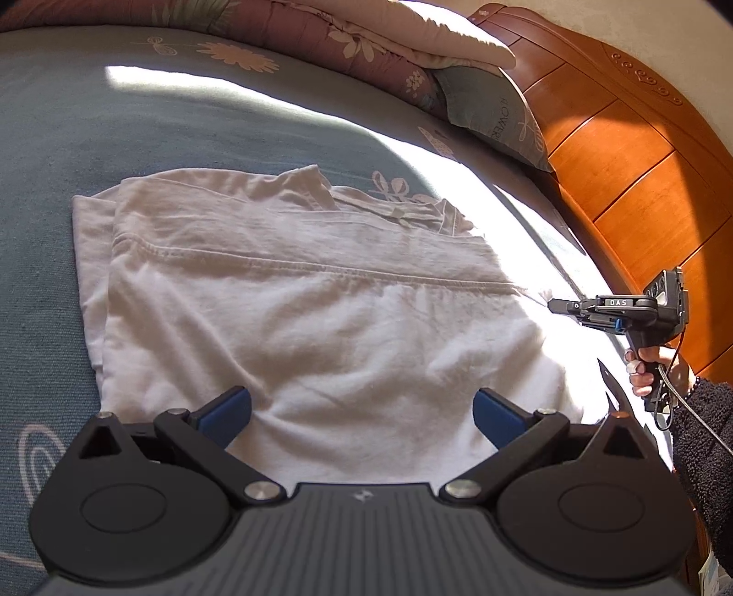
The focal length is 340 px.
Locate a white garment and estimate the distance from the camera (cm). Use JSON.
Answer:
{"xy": [293, 298], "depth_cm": 20.1}

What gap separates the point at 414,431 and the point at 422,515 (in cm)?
14.5

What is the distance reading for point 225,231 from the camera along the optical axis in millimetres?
203

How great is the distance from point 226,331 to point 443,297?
18.5cm

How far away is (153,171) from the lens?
7.84 inches

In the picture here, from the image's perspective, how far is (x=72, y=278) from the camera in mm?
129

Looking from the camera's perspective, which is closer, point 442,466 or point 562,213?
point 442,466

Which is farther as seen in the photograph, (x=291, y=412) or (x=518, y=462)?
(x=291, y=412)

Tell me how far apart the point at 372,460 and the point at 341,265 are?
0.135m

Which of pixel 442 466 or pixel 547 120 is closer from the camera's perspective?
pixel 442 466

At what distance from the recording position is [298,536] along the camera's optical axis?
0.048 m

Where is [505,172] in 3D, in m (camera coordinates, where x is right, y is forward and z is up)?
(0.358, 0.767, 0.347)

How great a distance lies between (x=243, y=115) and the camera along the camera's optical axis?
1.009 feet

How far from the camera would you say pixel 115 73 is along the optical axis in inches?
9.59

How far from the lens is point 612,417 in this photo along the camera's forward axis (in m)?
0.077

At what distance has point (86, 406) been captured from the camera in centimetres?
10.6

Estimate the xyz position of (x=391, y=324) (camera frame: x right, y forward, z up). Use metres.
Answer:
(0.018, 0.232, -0.010)

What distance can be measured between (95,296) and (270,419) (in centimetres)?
10.8

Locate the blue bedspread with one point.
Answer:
(42, 151)
